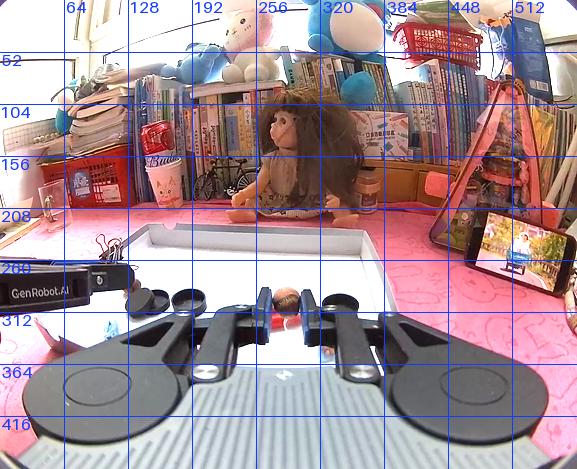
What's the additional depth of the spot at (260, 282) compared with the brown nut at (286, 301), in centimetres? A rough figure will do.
About 15 cm
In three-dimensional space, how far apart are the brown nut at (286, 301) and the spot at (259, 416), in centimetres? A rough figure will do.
About 9 cm
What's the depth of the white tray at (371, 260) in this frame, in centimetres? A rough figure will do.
About 28 cm
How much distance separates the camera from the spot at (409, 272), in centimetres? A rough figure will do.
About 29 cm
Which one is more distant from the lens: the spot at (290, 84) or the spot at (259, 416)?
The spot at (290, 84)
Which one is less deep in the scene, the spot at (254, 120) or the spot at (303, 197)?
The spot at (303, 197)
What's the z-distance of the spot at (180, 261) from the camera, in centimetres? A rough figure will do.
About 32 cm
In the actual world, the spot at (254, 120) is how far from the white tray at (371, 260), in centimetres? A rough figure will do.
About 40 cm
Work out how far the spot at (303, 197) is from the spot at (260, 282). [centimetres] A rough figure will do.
About 21 cm
